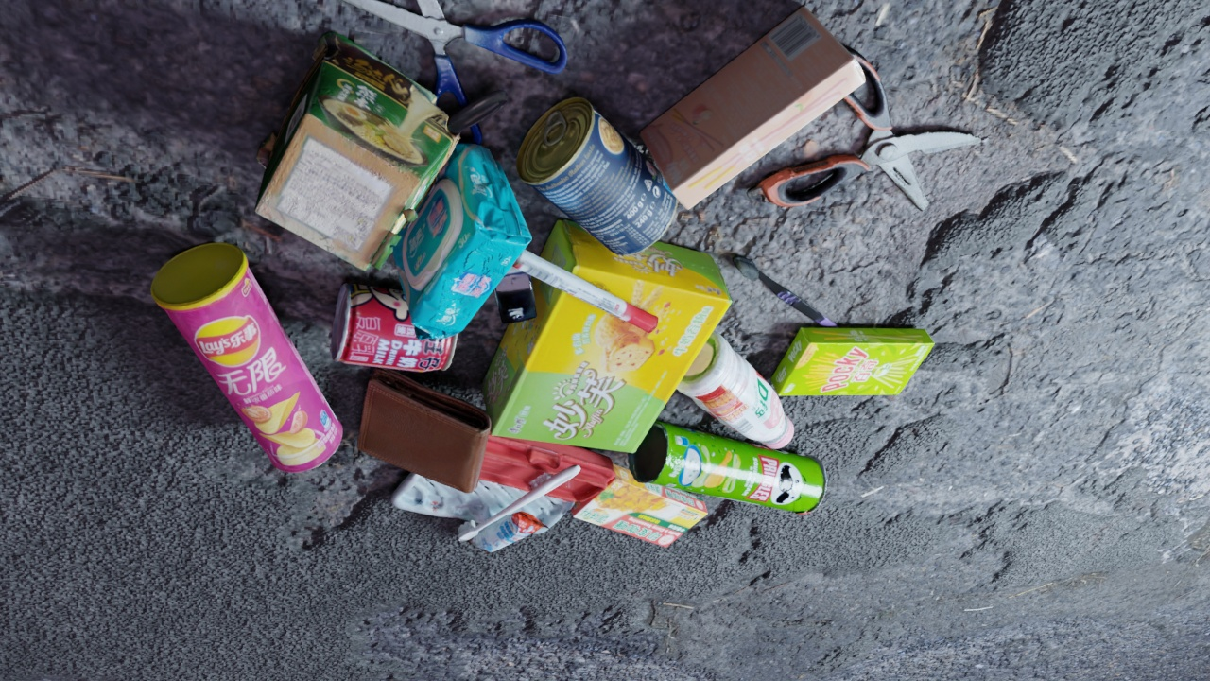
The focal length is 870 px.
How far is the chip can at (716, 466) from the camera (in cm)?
97.7
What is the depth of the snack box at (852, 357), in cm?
92.9
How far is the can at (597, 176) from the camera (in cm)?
67.0
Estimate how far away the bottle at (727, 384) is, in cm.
90.0
